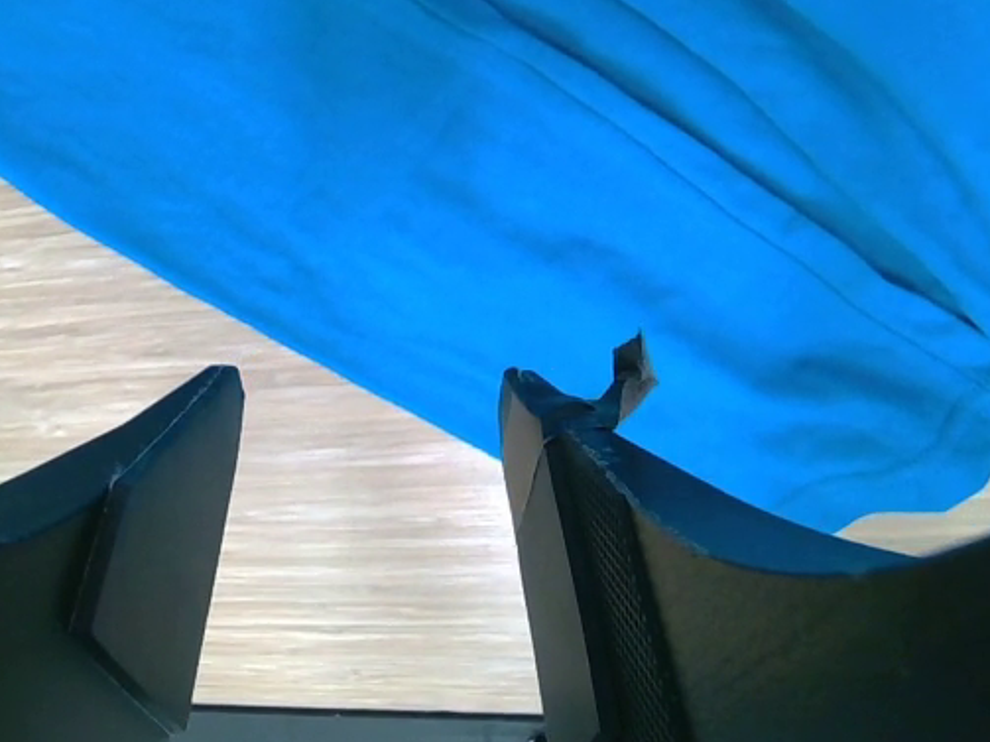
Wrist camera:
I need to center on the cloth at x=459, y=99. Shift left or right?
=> right
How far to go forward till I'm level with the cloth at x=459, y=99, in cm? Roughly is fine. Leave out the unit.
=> 9
